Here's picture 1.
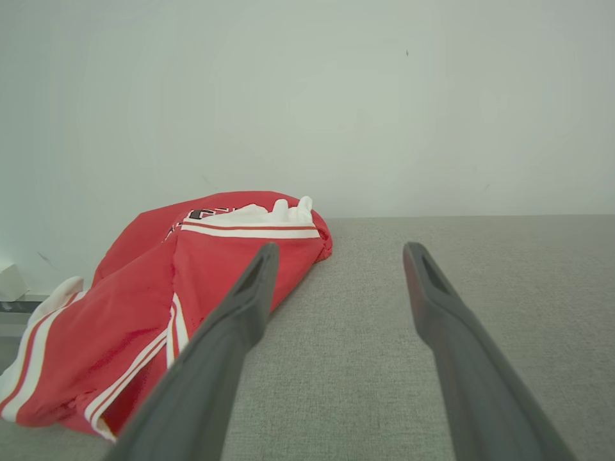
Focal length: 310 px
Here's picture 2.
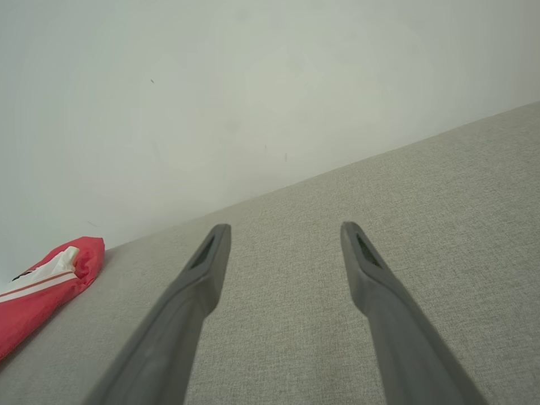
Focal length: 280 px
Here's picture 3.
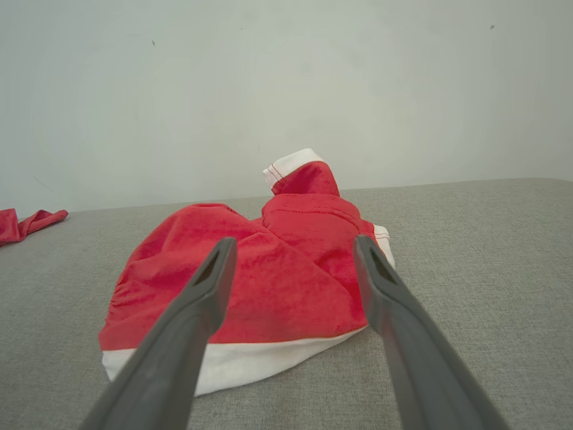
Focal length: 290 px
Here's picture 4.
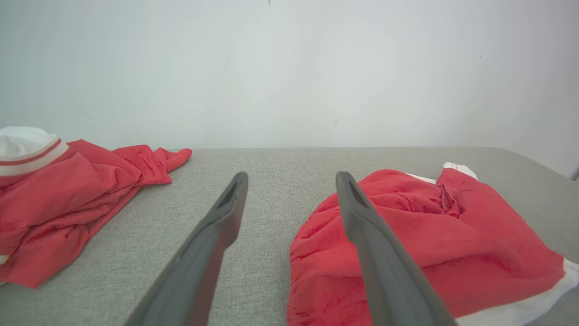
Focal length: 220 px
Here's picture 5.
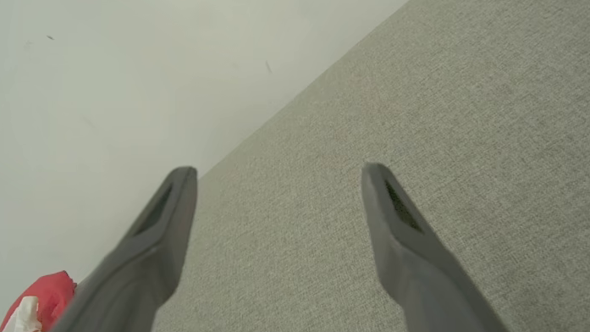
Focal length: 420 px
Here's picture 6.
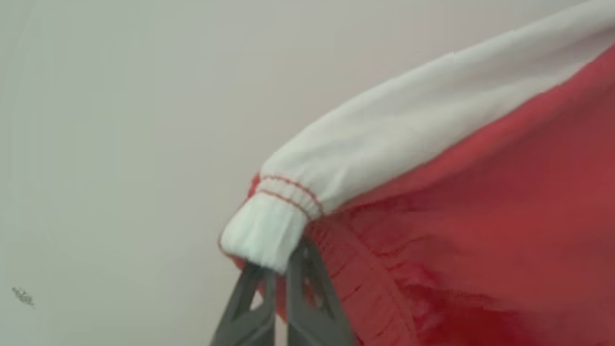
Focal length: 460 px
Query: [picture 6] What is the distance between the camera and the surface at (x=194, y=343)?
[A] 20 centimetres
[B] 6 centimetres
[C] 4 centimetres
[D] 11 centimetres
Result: A
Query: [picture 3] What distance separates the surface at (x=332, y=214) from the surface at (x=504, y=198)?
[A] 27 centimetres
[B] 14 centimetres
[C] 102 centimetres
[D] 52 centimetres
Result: A
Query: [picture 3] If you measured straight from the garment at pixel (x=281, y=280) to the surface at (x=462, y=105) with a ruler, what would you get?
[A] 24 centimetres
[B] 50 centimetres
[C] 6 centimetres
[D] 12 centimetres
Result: B
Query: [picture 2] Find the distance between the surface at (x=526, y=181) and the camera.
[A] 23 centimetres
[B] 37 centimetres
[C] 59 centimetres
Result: A
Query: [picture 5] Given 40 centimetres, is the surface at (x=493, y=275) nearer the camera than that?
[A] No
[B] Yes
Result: B
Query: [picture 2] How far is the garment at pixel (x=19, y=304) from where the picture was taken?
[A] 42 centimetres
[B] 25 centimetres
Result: A
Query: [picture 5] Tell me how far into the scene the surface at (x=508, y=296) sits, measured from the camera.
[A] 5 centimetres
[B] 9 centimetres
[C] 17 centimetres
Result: C
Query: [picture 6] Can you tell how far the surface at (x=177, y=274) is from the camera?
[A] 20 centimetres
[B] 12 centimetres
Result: A
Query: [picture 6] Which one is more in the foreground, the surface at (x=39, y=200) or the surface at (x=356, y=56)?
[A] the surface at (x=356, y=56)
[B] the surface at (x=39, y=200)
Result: B
